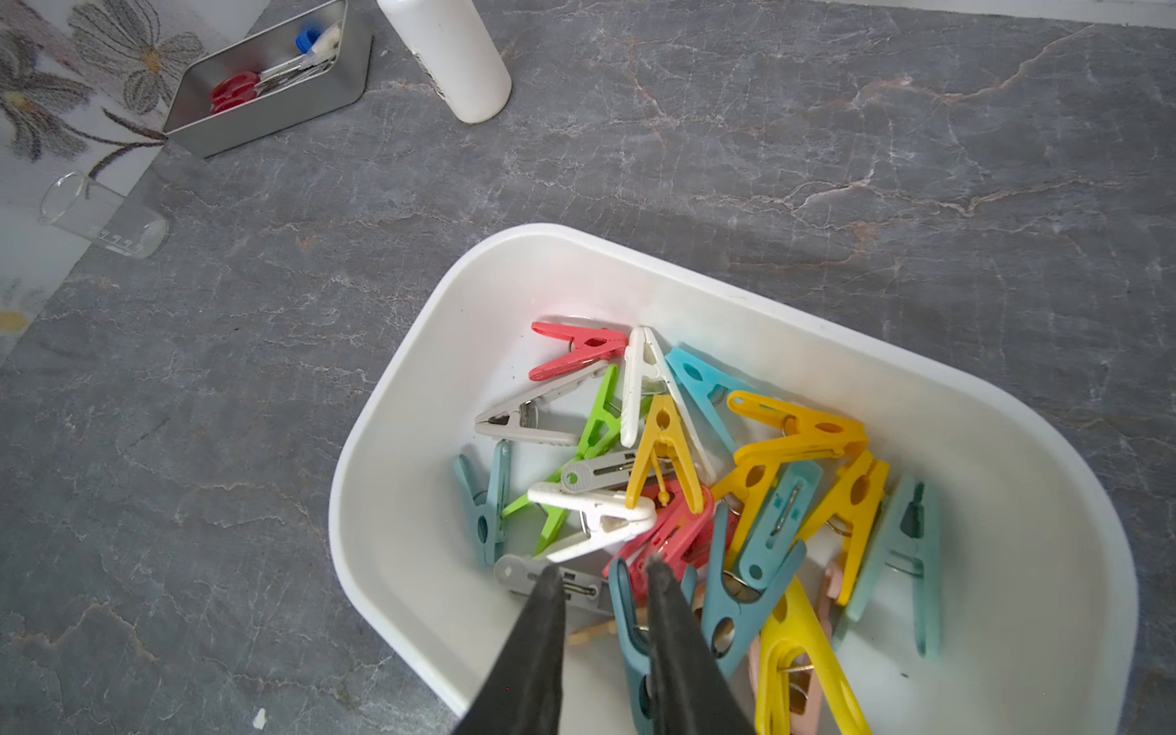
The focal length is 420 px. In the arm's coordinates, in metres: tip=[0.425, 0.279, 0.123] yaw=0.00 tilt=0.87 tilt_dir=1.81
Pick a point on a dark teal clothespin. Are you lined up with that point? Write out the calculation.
Dark teal clothespin: at (624, 604)
Spot straight below the gripper: (651, 568)
Offset right in the picture ≈ -0.012 m
Offset up in the picture ≈ -0.013 m
Picture right, in the arm's axes = (cos(yaw), sin(yaw)) = (cos(0.00), sin(0.00)) = (1.000, 0.000)
Picture up, in the arm's axes = (-sin(yaw), cos(yaw)) = (0.000, 1.000)
Move = offset right × picture right + offset up × picture up = -0.012 × (1.000, 0.000) + (-0.013) × (0.000, 1.000) = (-0.012, -0.013) m
Goal = tip + move = (0.425, 0.279) + (-0.012, -0.013) = (0.413, 0.266) m
Length of the move = √((-0.012)² + (-0.013)²) = 0.018 m
Lined up (within 0.02 m)? 0.018 < 0.02, so yes
